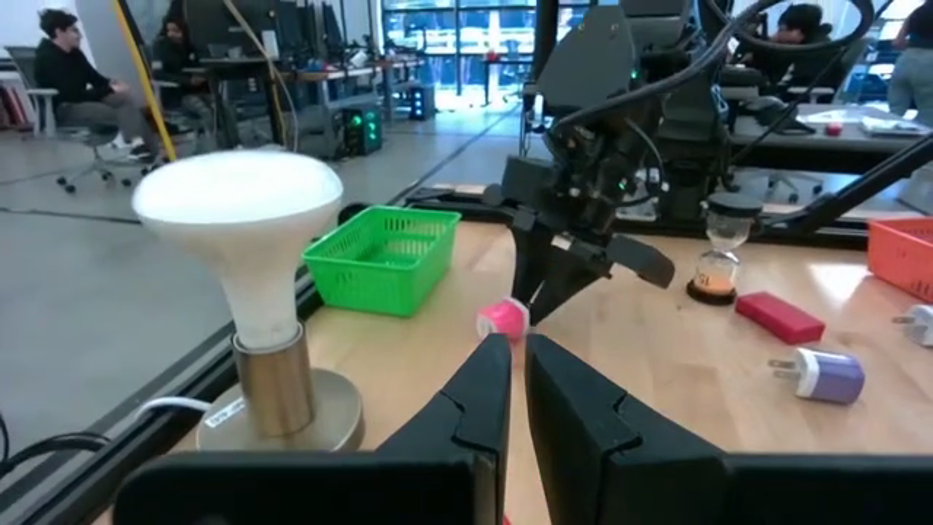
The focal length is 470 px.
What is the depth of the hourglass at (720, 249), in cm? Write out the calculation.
Physical size ≈ 10.4 cm
Edge pixels: (705, 301), (737, 194)
Apparent size = √((737 - 705)² + (301 - 194)²) = 112 px
Distance from the camera = focal length × physical size / apparent size = 470 × 10.4 / 112 = 43.6 cm
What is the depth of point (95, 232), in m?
2.902
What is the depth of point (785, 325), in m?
0.389
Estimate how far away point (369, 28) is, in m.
4.194
